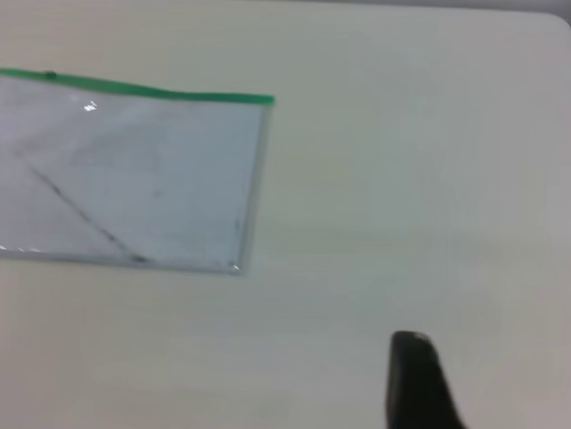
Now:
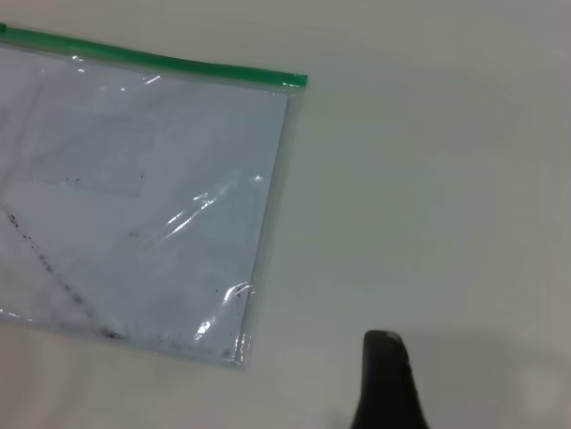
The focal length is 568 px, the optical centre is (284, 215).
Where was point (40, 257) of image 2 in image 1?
[81, 213]
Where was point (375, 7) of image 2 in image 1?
[315, 58]
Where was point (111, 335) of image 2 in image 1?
[140, 259]
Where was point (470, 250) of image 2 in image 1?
[399, 188]
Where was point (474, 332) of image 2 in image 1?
[409, 236]
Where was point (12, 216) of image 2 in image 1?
[56, 188]
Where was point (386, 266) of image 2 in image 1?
[342, 201]
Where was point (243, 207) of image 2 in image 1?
[235, 173]
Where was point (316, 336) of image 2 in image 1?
[297, 248]
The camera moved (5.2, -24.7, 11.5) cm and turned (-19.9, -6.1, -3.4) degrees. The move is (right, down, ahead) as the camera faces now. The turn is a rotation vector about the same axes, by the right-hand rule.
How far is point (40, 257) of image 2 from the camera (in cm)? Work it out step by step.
Same point in image 1: (81, 213)
Lens distortion: small
With the camera's turn undone = (81, 213) rotated by (19.9, 6.1, 3.4) degrees = (143, -1)
Parallax in y = -1 − 257 = -258 px
Pixels from centre = -1 − 215 = -216 px
Depth = (focal length × move down − pixels from centre × move ahead) ÷ parallax = (568 × (-24.7) − (-216) × 11.5) ÷ (-258) = (-14029.6 − (-2484)) ÷ (-258) = -11545.6 ÷ (-258) = 44.8 cm
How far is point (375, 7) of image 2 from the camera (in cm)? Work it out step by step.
Same point in image 1: (315, 58)
Lens distortion: small
With the camera's turn undone = (315, 58) rotated by (19.9, 6.1, 3.4) degrees = (406, -188)
Parallax in y = -188 − 7 = -195 px
Pixels from centre = -188 − 215 = -403 px
Depth = (focal length × move down − pixels from centre × move ahead) ÷ parallax = (568 × (-24.7) − (-403) × 11.5) ÷ (-195) = (-14029.6 − (-4634.5)) ÷ (-195) = -9395.1 ÷ (-195) = 48.2 cm
